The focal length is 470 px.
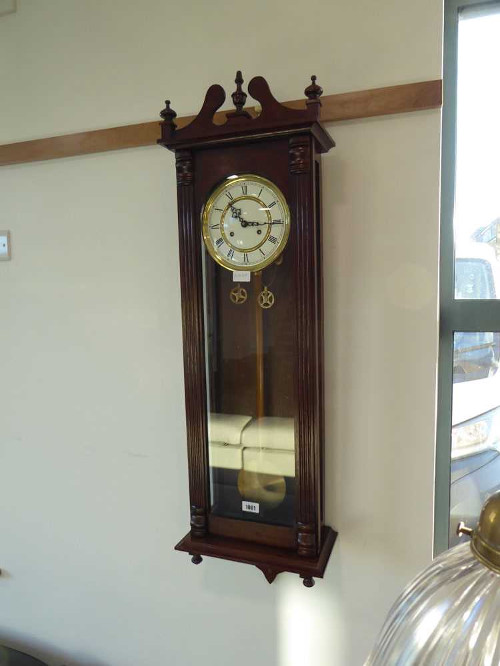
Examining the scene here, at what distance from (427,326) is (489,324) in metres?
0.17

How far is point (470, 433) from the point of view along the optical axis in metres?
1.20

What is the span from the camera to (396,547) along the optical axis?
113cm

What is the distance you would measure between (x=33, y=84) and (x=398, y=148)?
3.50 feet

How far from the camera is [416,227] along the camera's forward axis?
107 cm

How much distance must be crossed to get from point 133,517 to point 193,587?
260mm

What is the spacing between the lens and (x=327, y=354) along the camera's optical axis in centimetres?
115

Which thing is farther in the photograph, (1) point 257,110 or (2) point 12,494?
(2) point 12,494

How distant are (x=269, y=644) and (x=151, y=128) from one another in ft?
4.64

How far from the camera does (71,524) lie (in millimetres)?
1461

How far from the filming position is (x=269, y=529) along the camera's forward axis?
1.09 metres

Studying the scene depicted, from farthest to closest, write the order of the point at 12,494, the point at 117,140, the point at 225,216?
the point at 12,494, the point at 117,140, the point at 225,216

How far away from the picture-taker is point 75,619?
1.48m

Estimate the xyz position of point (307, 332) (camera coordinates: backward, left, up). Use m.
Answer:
(-1.01, -0.12, 0.00)

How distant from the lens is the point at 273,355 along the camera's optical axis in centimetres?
108

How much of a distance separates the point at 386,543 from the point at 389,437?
26cm

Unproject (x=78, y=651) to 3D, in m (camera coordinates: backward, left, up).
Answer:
(-1.49, 0.54, -1.01)

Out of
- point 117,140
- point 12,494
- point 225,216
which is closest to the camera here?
point 225,216

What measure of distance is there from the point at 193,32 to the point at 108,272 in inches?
26.1

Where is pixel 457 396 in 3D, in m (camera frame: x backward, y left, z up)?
(-1.19, -0.52, -0.16)

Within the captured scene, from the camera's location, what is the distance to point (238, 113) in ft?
3.30

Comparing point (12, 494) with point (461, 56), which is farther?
point (12, 494)
